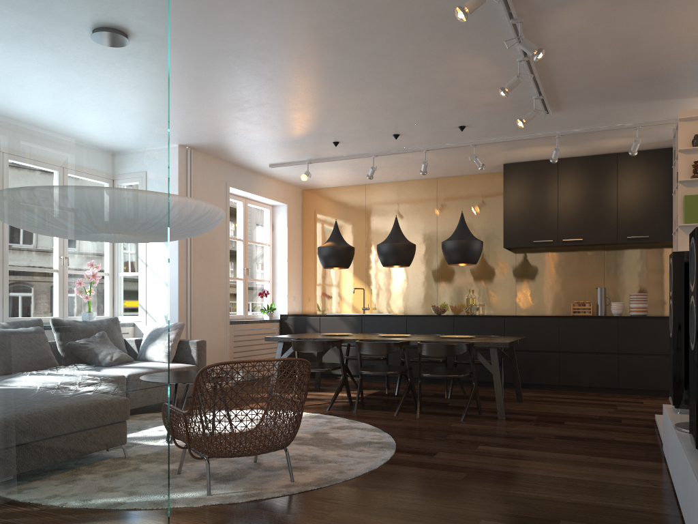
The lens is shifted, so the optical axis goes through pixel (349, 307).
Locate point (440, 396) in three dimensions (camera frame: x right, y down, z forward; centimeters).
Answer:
(102, 99, 670)

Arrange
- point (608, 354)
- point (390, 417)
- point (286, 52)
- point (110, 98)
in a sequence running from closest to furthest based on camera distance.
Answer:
point (110, 98) → point (286, 52) → point (390, 417) → point (608, 354)

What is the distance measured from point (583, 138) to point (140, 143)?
17.7ft

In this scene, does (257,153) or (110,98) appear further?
(257,153)

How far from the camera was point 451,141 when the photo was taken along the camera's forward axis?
258 inches

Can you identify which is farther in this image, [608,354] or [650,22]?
[608,354]

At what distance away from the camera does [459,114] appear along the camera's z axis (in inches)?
223

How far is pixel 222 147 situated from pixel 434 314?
3608 mm

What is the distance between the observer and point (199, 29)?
3919 millimetres

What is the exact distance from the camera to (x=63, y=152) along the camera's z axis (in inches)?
101

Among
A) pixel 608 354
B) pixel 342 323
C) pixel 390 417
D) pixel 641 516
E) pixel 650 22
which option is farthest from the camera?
pixel 342 323

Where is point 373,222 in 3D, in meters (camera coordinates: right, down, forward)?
(0.35, -1.24, 8.78)

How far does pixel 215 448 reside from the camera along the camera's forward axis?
310cm

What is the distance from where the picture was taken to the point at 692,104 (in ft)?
17.6

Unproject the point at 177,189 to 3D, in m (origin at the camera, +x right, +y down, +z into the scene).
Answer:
(-1.90, -1.31, 6.68)

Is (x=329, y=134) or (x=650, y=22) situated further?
(x=329, y=134)

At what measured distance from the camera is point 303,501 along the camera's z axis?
3.07 m

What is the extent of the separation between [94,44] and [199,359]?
3988 millimetres

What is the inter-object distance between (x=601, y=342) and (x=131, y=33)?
6.02 metres

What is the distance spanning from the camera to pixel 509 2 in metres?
3.50

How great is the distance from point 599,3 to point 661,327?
4.15m

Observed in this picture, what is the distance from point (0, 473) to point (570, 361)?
597cm

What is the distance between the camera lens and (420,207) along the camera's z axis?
849cm
